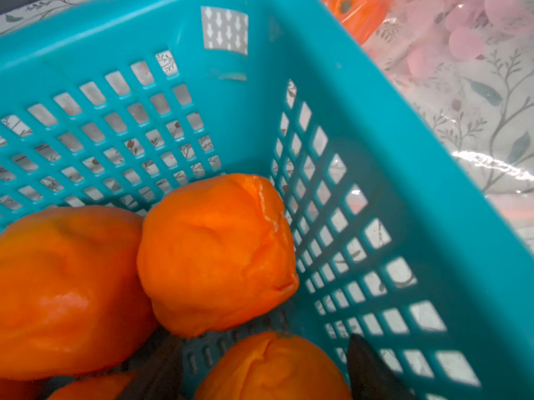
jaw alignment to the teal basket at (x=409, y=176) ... 3.2 centimetres to the right / 6.8 centimetres up
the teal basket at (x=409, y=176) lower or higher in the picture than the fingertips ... higher
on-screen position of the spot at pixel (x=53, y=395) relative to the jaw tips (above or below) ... below
